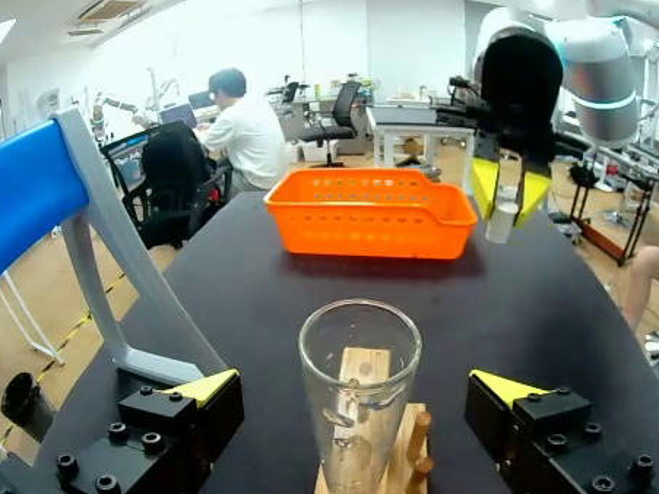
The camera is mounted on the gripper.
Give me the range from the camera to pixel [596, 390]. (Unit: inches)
about 7.9 in
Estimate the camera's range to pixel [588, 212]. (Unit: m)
about 2.240 m
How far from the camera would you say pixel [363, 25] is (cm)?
about 399.7 cm
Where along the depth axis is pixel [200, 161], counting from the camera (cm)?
about 122.9 cm
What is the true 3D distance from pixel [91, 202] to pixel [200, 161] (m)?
about 1.191 m
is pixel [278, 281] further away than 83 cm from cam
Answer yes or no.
no
